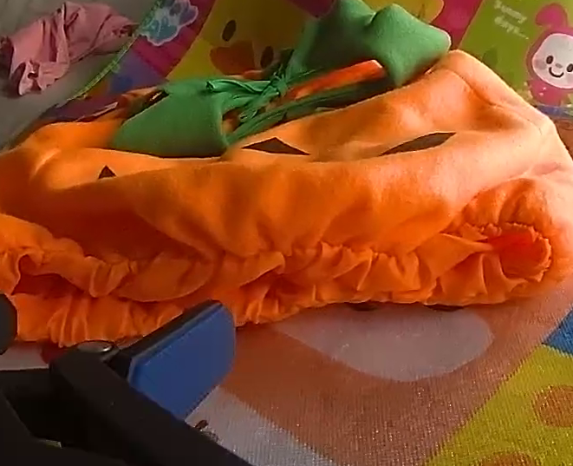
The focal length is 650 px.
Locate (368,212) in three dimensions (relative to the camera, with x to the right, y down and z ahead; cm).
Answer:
(3.2, -0.8, 25.4)

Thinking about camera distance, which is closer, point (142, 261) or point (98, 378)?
point (98, 378)

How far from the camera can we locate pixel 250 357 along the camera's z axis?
0.278 m

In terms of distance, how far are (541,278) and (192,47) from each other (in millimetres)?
780

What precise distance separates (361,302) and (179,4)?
2.648 feet

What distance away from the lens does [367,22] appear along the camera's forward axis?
48.6cm

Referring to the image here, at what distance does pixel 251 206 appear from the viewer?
251 mm

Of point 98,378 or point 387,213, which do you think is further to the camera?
point 387,213

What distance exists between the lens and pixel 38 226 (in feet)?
0.974

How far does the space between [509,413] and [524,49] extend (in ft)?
1.939

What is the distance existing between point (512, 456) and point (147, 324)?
163 millimetres

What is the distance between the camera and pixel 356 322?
289 millimetres

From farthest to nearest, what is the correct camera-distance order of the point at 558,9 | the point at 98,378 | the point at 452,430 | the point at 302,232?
the point at 558,9
the point at 302,232
the point at 452,430
the point at 98,378

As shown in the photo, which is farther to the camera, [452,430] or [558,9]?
[558,9]

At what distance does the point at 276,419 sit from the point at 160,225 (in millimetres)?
89

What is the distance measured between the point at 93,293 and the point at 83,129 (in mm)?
225

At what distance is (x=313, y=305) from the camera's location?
0.907 feet

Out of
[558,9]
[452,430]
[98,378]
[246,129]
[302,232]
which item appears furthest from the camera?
[558,9]

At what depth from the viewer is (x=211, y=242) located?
0.259 meters

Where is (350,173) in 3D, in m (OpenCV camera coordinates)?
(0.025, -0.023, 0.254)

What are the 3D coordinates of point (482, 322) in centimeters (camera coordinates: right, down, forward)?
(8.5, 4.1, 27.7)

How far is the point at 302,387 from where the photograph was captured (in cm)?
25.8

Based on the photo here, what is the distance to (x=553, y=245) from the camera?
10.17 inches
